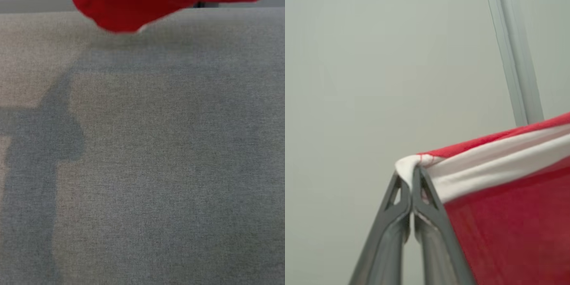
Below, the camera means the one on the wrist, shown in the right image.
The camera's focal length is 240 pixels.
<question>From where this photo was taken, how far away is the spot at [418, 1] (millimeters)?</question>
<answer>487 millimeters</answer>
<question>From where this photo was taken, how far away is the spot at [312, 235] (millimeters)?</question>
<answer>440 millimeters</answer>
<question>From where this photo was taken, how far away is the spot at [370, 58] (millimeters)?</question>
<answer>467 millimeters</answer>
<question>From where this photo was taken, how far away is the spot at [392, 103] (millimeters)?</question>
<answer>476 millimeters</answer>
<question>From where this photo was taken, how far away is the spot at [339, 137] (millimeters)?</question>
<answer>454 millimeters</answer>
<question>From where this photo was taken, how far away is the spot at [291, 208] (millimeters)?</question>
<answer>434 millimeters</answer>
